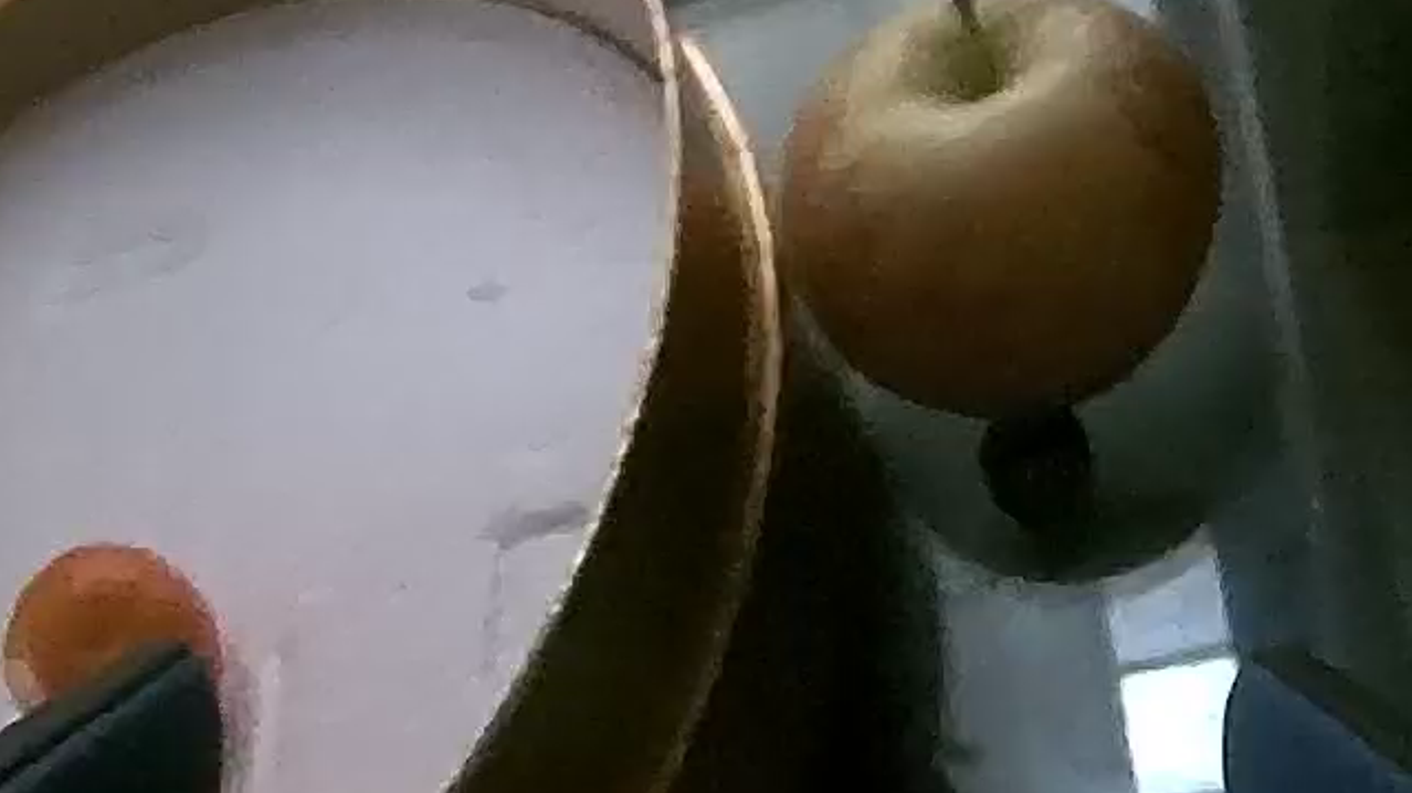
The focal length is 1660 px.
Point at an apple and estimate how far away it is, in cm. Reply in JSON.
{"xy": [999, 168], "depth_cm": 27.4}
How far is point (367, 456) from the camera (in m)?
0.33
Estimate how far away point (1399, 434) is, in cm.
31.6
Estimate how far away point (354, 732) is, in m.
0.29
